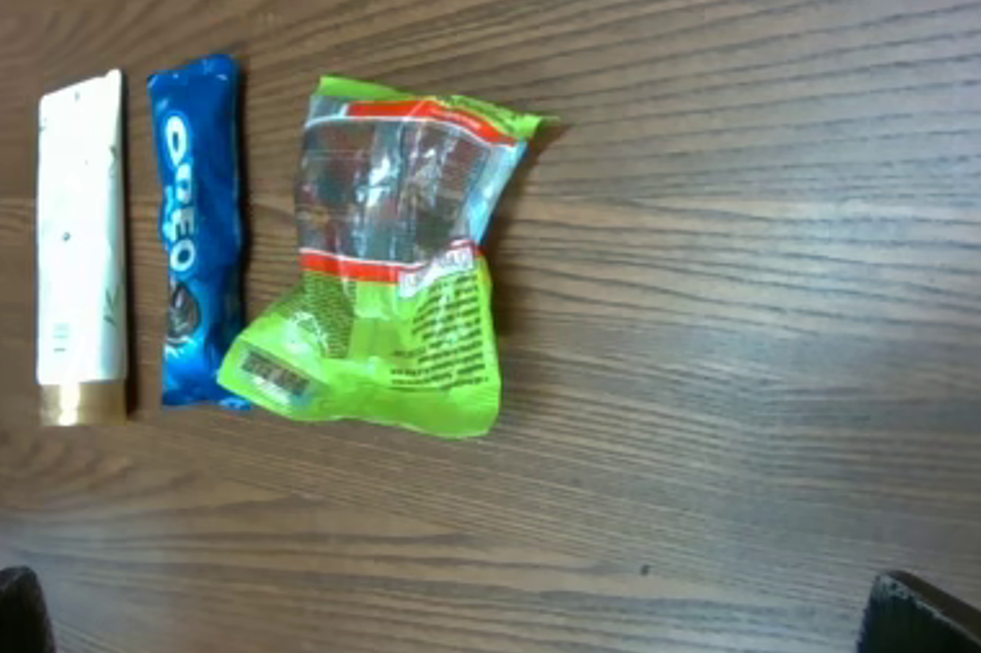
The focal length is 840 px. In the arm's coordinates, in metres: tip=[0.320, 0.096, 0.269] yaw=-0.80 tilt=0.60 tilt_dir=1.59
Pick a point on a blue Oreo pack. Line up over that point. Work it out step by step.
Blue Oreo pack: pixel (189, 91)
Where the gripper would land: (760, 374)
Error right in the picture ≈ -0.293 m
Error up in the picture ≈ 0.141 m
Picture right, in the arm's axes = (cos(yaw), sin(yaw)) = (cos(-0.80), sin(-0.80)) = (0.697, -0.717)
Picture up, in the arm's axes = (-sin(yaw), cos(yaw)) = (0.717, 0.697)
Move = error right * picture right + error up * picture up = -0.293 * (0.697, -0.717) + 0.141 * (0.717, 0.697) = (-0.103, 0.308) m
New position = tip + move = (0.320, 0.096) + (-0.103, 0.308) = (0.217, 0.404) m
Distance to move = sqrt((-0.103)^2 + 0.308^2) = 0.325 m
Lined up to begin with (within 0.02 m)? 0.325 >= 0.02, so no
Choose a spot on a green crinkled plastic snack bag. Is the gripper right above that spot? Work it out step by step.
Green crinkled plastic snack bag: pixel (367, 349)
Where the gripper would land: (760, 374)
Error right in the picture ≈ -0.165 m
Error up in the picture ≈ 0.007 m
Picture right, in the arm's axes = (cos(yaw), sin(yaw)) = (cos(-0.80), sin(-0.80)) = (0.697, -0.717)
Picture up, in the arm's axes = (-sin(yaw), cos(yaw)) = (0.717, 0.697)
Move = error right * picture right + error up * picture up = -0.165 * (0.697, -0.717) + 0.007 * (0.717, 0.697) = (-0.110, 0.123) m
New position = tip + move = (0.320, 0.096) + (-0.110, 0.123) = (0.210, 0.219) m
Distance to move = sqrt((-0.110)^2 + 0.123^2) = 0.165 m
Lined up (within 0.02 m)? 0.165 >= 0.02, so no
